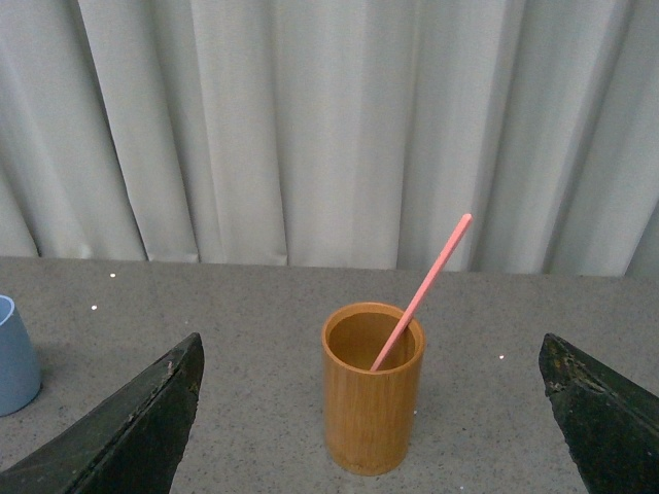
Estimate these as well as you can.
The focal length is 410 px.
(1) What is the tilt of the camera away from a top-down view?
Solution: 59°.
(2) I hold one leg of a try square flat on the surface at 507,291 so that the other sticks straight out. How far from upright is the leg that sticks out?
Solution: 0°.
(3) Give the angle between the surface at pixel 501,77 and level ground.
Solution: 90°.
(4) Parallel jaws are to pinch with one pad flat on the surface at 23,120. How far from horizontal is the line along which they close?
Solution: 2°.
